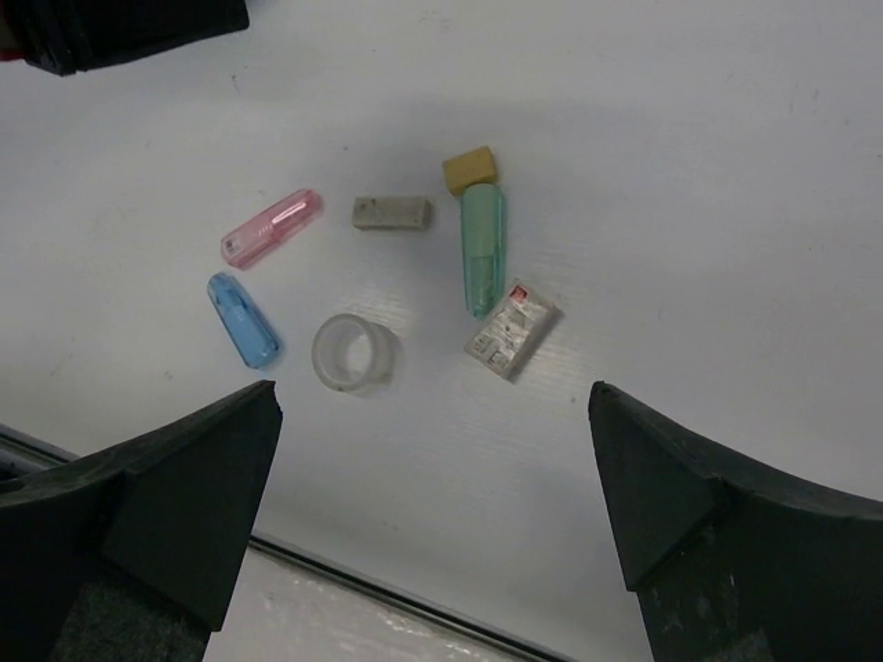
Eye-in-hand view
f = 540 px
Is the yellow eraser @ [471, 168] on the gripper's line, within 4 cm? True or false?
False
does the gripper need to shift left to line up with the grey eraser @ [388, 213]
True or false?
True
